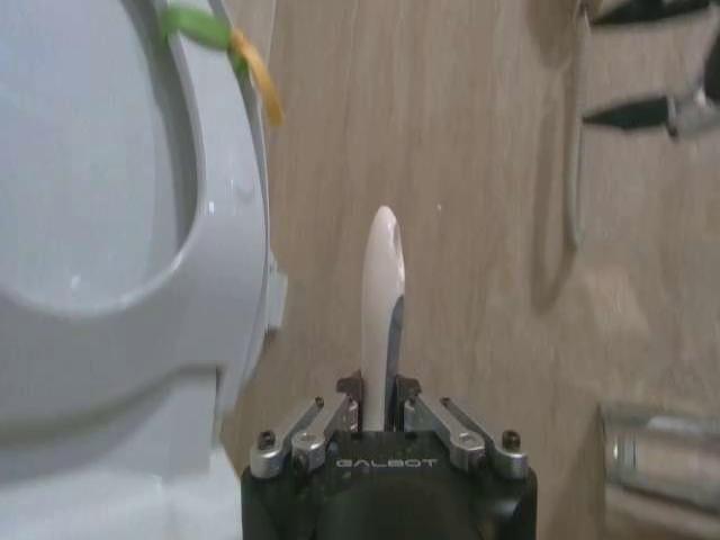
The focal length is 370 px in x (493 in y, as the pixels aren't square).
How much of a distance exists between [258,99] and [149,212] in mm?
177

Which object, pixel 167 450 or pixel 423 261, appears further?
pixel 423 261

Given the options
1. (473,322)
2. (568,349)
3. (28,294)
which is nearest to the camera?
(28,294)

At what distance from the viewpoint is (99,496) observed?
0.291m

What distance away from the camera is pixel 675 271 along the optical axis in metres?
0.495

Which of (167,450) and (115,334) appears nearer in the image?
(115,334)

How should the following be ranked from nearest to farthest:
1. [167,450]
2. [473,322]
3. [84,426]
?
1. [84,426]
2. [167,450]
3. [473,322]

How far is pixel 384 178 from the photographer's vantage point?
0.732 metres

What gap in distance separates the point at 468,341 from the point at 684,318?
0.289m

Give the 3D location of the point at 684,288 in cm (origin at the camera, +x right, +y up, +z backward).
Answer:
(43.7, -1.4, -48.8)

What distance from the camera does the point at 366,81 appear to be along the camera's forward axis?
78.5 cm

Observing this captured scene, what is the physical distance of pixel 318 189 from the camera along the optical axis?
2.649 feet

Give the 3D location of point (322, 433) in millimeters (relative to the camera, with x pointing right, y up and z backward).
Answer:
(-15, -44, -134)

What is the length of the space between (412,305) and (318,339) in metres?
0.210

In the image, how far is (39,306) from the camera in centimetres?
24.7

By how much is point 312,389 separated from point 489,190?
0.451m

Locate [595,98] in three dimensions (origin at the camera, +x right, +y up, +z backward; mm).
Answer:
(367, 208, -568)

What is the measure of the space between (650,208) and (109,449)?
68.6 centimetres

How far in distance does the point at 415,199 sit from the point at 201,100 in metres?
0.407

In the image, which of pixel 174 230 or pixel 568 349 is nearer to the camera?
pixel 174 230

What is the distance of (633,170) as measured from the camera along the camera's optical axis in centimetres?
53.3

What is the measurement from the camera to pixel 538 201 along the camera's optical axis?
0.588 m

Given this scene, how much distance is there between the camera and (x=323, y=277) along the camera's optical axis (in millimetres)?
772
